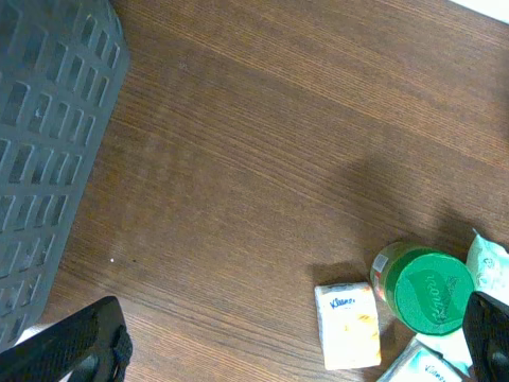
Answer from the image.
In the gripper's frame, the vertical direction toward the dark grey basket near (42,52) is up.
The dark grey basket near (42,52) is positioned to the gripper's left.
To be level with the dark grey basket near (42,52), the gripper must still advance 6.7 inches.
